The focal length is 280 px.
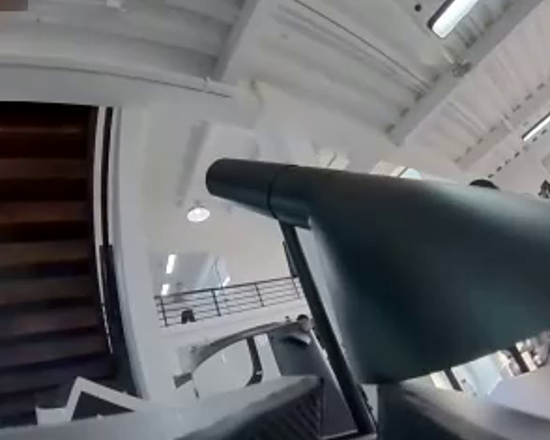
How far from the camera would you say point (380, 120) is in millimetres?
2692

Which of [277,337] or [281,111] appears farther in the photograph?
[281,111]

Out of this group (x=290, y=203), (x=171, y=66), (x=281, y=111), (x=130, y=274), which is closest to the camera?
(x=290, y=203)

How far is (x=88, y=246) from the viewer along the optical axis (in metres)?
1.933

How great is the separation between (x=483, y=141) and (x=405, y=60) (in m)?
2.506

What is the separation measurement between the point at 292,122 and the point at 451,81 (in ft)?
5.566

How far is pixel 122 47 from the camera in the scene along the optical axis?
151.8 cm

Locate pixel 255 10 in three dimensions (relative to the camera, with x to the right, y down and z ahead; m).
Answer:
(-0.160, -1.150, 1.406)

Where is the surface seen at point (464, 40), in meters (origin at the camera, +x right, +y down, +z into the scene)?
(1.622, -1.709, 1.964)

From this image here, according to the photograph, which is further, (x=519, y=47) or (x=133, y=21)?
(x=519, y=47)

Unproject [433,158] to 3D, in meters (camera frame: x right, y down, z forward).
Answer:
(2.104, -0.884, 3.391)

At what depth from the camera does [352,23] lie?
175.8cm

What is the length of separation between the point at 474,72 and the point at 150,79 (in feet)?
8.800

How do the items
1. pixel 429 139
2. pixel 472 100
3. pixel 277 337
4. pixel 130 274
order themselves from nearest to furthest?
pixel 130 274 → pixel 277 337 → pixel 472 100 → pixel 429 139

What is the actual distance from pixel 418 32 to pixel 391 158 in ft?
4.409

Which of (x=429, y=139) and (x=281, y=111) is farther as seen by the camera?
(x=429, y=139)

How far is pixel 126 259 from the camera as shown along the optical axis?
1114 mm

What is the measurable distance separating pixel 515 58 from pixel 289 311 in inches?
292.11

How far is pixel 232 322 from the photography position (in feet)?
23.082

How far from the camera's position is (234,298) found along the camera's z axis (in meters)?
7.400

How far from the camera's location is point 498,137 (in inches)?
129.49

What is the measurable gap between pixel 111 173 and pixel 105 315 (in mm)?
1170

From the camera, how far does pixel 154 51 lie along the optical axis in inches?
63.19
